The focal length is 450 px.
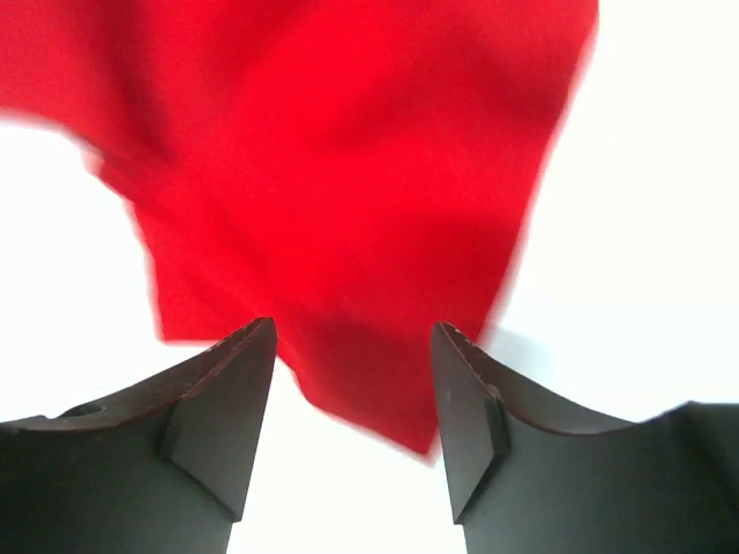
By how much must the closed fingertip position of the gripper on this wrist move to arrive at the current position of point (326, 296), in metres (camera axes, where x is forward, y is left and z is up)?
(0.035, 0.011, 0.012)

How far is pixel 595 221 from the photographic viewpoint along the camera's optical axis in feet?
0.50

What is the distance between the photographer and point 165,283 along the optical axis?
204 millimetres

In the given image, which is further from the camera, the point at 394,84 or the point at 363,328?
the point at 363,328

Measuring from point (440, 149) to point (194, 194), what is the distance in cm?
10.0

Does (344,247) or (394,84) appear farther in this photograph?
(344,247)

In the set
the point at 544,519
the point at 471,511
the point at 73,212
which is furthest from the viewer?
the point at 73,212

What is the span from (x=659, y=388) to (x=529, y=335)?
0.05 m

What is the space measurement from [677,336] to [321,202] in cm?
13.7

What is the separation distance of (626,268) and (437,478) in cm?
12.0

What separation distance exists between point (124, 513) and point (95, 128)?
0.17 metres

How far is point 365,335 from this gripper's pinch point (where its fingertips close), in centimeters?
3.6

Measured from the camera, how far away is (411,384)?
0.18 meters

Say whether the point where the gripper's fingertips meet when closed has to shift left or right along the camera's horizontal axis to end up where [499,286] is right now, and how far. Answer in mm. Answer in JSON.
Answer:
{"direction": "right", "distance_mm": 55}

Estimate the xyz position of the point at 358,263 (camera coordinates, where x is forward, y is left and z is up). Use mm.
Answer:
(176, 4, 8)

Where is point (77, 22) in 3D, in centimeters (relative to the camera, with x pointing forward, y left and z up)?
(16.8, 11.0, 9.8)

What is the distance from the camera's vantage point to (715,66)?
0.13 m

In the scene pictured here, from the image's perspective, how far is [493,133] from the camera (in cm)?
15.0

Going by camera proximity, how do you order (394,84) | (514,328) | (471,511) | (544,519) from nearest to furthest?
1. (544,519)
2. (471,511)
3. (394,84)
4. (514,328)

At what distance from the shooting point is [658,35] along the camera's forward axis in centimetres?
13.4

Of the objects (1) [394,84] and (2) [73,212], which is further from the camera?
(2) [73,212]

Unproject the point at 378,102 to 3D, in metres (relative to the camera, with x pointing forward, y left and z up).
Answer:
(0.153, -0.003, 0.062)

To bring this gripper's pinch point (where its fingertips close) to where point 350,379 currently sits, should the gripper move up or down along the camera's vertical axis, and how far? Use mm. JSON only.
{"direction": "down", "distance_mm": 24}

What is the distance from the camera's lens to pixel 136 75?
172mm

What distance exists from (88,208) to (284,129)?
0.359 ft

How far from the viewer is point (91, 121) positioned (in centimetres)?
18.2

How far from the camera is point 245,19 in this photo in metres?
0.15
